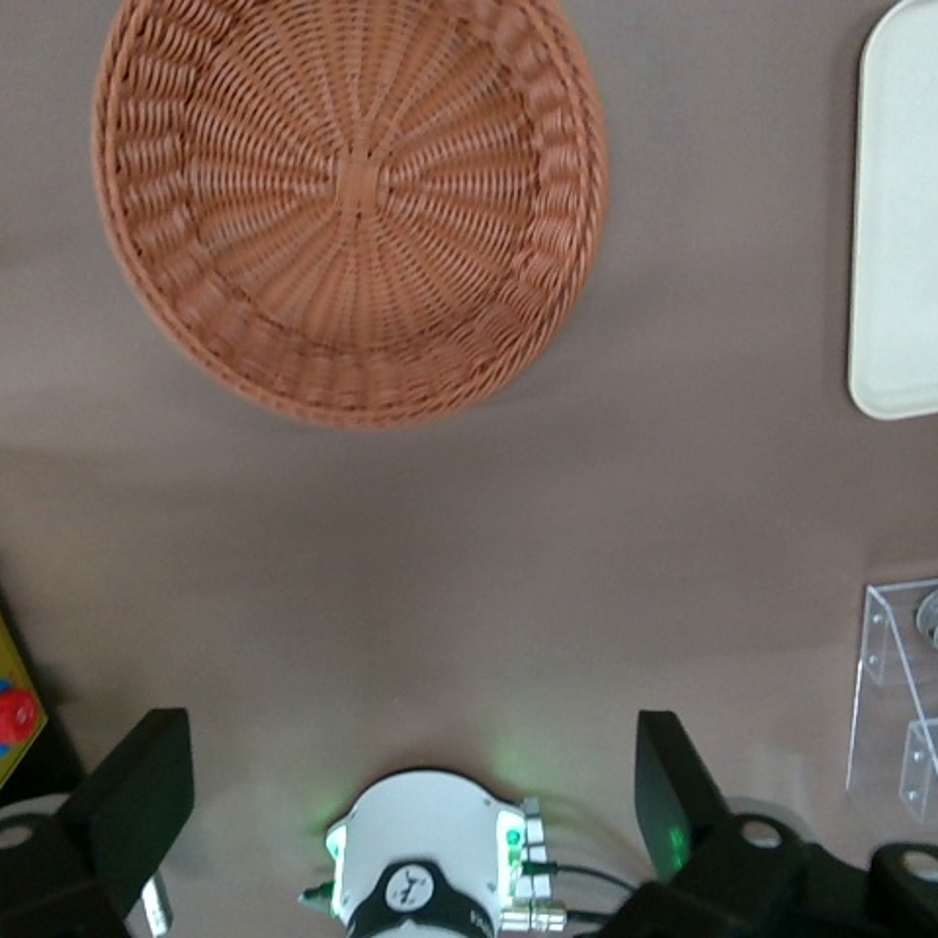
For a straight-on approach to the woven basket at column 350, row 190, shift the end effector 6 cm left and 18 cm up.
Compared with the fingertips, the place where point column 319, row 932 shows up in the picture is lower.
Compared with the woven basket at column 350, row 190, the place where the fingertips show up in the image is lower.
